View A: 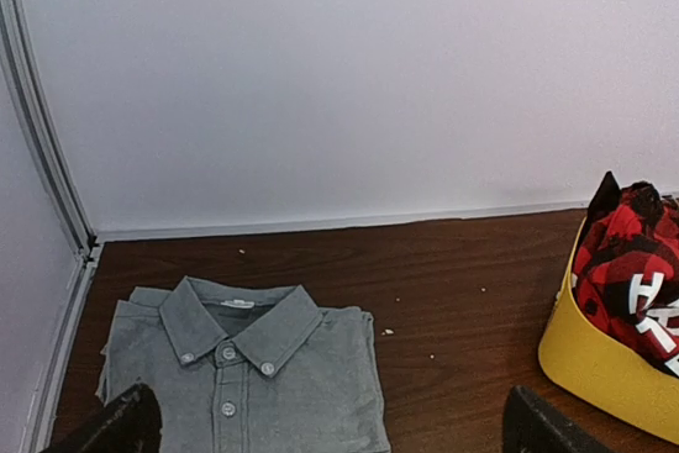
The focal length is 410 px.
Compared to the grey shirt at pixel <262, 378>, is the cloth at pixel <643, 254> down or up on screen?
up
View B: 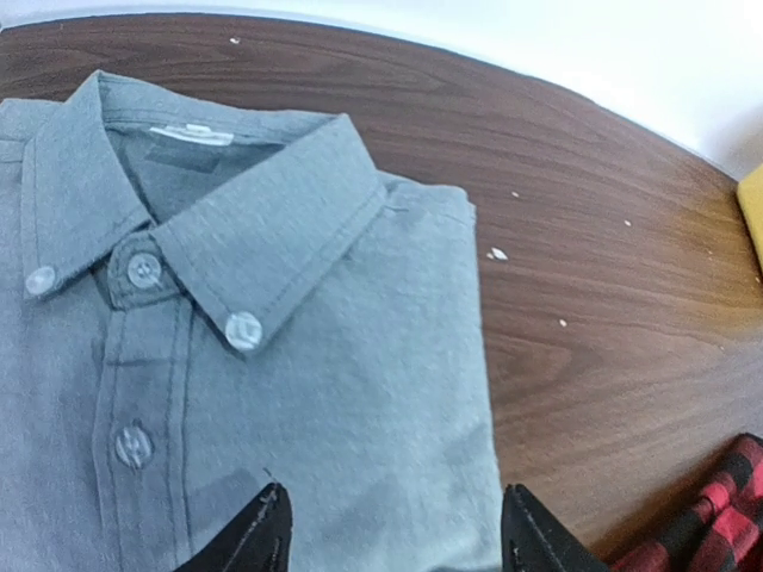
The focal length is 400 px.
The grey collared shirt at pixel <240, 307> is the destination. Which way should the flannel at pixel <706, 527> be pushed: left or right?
left
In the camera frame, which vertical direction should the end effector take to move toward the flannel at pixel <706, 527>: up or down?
down
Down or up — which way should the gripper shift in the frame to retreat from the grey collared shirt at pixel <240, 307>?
down
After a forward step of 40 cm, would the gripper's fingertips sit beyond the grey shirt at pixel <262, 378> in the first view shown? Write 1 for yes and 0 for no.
1
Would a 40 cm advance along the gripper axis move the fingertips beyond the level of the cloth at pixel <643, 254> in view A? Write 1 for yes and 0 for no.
1
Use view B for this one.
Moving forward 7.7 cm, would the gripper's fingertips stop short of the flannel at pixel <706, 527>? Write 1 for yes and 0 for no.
0
